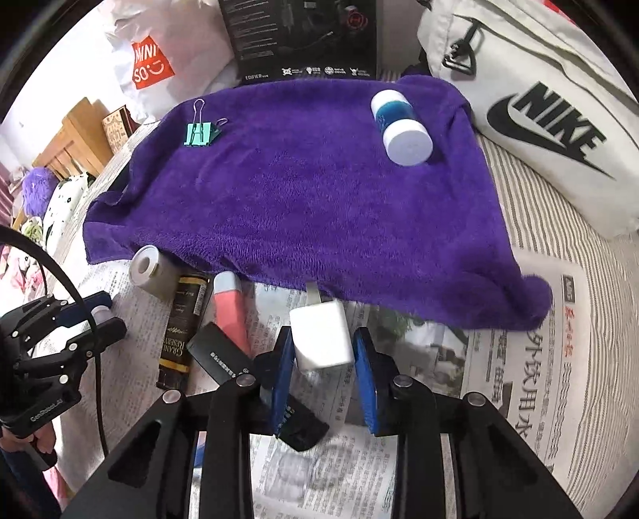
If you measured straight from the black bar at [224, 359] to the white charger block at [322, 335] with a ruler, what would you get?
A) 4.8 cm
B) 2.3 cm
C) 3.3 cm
A) 4.8 cm
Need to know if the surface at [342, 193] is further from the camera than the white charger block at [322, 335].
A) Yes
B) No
A) Yes
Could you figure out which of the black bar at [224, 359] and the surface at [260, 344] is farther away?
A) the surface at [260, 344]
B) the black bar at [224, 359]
A) the surface at [260, 344]
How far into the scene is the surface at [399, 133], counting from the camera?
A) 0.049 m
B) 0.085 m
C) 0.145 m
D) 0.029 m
C) 0.145 m
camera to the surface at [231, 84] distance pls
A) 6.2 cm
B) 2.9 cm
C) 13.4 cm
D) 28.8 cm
D) 28.8 cm
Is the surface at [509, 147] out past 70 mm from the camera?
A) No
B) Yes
B) Yes
